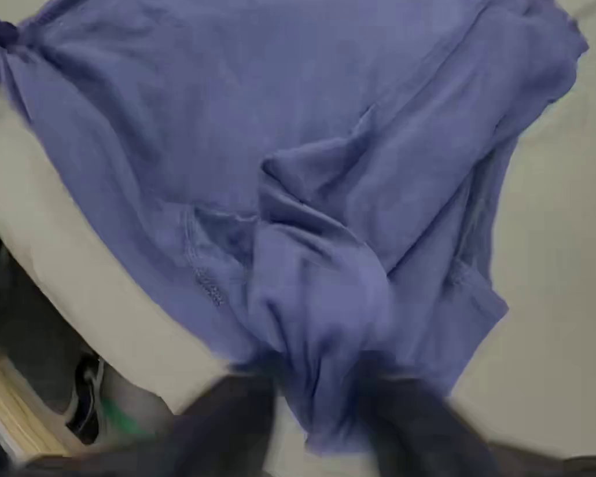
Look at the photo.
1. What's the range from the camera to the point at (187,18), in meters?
0.246
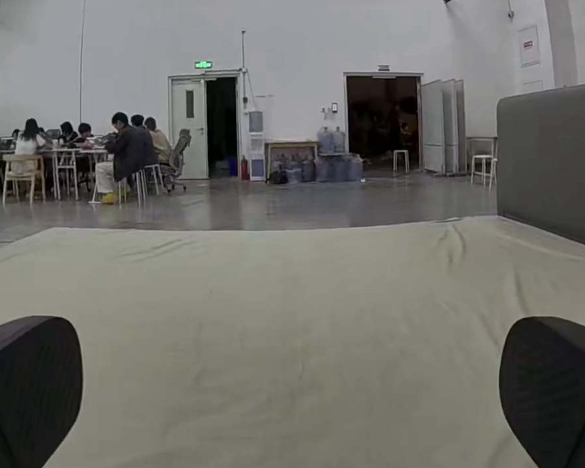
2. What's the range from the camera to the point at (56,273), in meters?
0.969
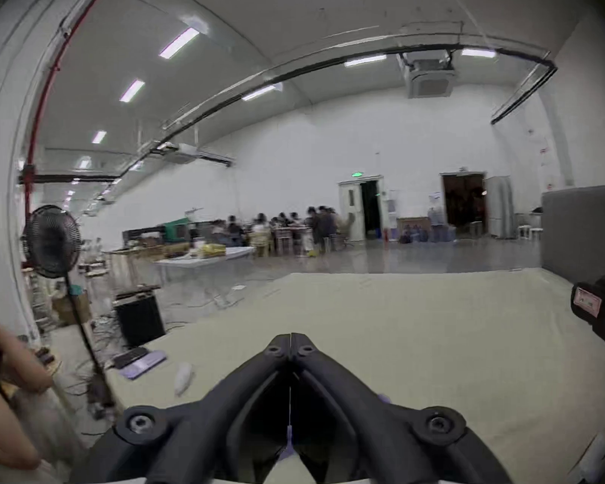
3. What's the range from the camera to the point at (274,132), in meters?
7.868
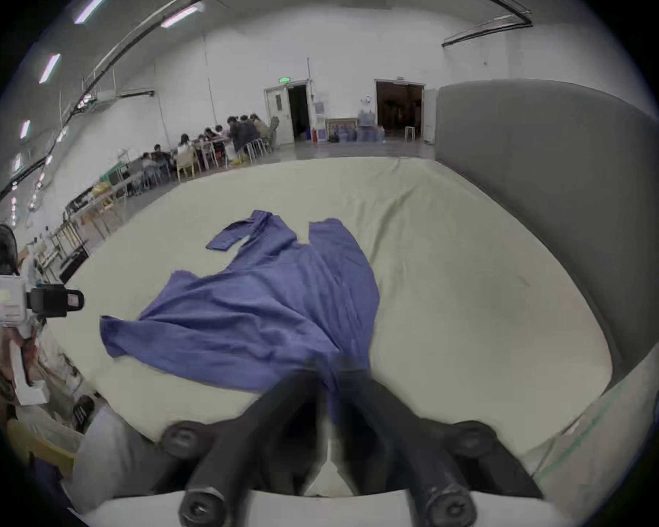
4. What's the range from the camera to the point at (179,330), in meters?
0.286
